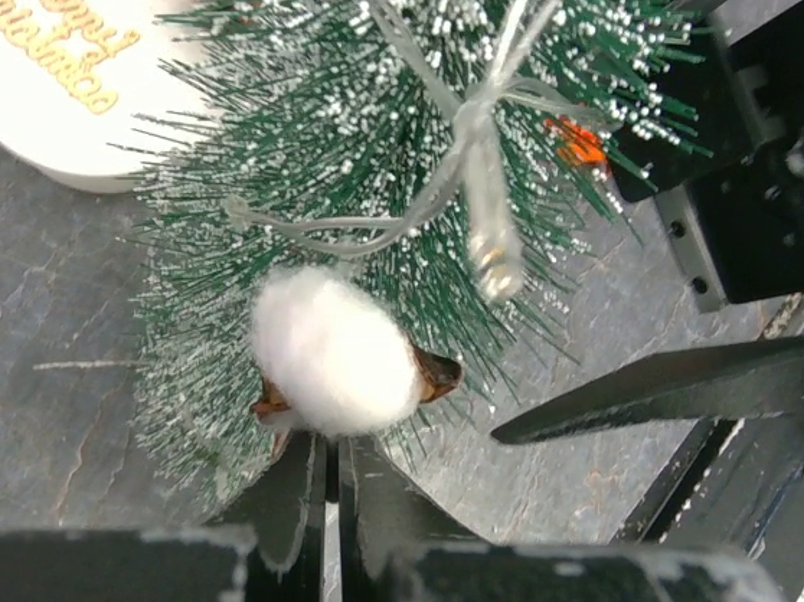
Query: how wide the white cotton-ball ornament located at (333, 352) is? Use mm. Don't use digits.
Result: twenty-eight millimetres
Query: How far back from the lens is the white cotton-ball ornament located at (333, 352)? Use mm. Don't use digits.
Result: one hundred seven millimetres
